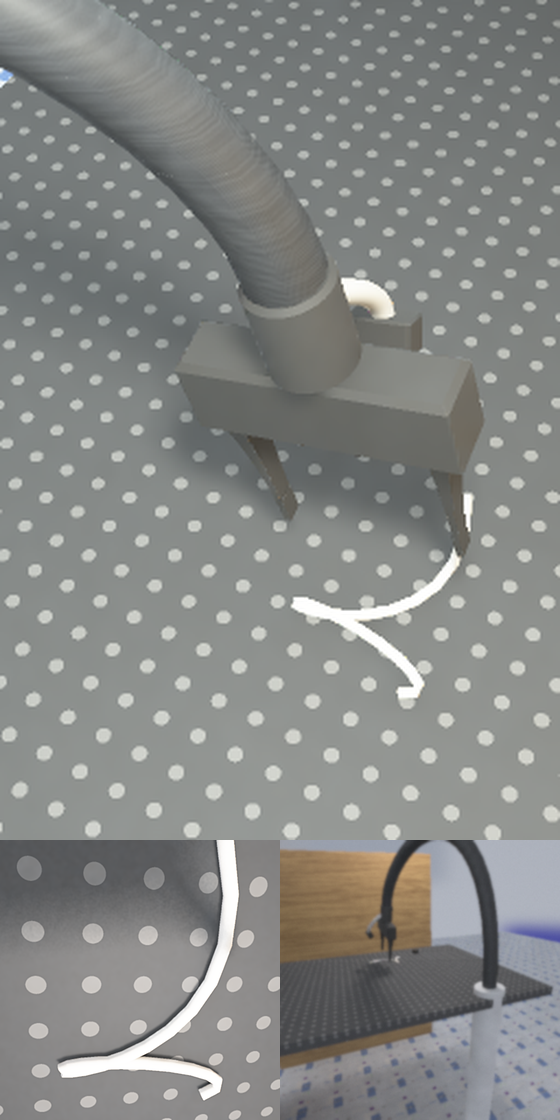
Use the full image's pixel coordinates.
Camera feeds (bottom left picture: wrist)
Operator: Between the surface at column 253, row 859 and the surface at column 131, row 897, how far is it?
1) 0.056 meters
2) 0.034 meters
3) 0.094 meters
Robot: 1) 0.056 meters
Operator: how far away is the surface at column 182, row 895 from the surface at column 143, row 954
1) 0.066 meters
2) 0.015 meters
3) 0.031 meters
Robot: 3) 0.031 meters
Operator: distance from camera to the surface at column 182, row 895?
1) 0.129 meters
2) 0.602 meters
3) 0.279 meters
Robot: 1) 0.129 meters
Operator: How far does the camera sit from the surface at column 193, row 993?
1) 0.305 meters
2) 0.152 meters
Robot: 2) 0.152 meters
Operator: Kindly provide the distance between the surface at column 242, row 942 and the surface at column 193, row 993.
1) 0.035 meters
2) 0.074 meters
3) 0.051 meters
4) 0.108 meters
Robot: 1) 0.035 meters
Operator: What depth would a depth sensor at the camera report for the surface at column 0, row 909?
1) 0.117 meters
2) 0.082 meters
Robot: 1) 0.117 meters
